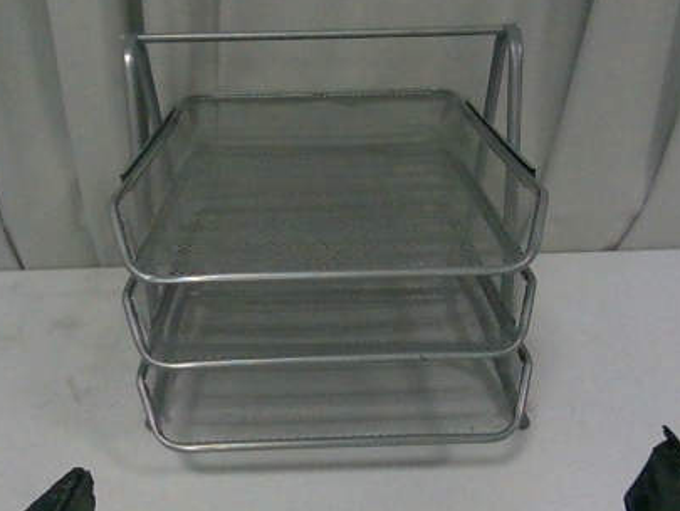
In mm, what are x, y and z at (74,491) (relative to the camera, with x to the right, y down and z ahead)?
(-36, 32, 86)

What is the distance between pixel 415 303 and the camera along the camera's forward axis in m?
0.676

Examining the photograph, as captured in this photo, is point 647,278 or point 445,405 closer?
point 445,405

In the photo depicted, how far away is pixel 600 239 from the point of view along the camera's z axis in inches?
30.35

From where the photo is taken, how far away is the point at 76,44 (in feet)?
1.972

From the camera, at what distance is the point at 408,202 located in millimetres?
684

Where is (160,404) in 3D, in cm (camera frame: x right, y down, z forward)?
(-14.3, 11.8, 51.3)

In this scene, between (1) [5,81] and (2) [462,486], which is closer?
(2) [462,486]

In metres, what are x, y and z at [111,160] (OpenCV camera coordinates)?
(-0.226, -0.093, 0.654)

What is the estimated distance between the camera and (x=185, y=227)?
608mm

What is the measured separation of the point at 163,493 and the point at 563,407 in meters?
0.320

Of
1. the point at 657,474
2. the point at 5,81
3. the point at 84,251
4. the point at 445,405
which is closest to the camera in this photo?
the point at 657,474

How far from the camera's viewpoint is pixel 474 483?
0.462m

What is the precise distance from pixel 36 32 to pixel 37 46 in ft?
0.038

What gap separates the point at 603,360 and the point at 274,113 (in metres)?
0.385

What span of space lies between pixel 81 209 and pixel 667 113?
603 mm

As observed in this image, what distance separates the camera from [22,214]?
2.270ft

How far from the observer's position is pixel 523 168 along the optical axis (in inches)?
18.10

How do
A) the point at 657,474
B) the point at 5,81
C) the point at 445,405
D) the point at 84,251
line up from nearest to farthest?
1. the point at 657,474
2. the point at 445,405
3. the point at 5,81
4. the point at 84,251

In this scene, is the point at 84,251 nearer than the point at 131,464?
No

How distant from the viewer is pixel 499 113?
64.3 cm

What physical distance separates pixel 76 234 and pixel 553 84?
0.515 metres

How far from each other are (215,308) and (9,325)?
20.4cm
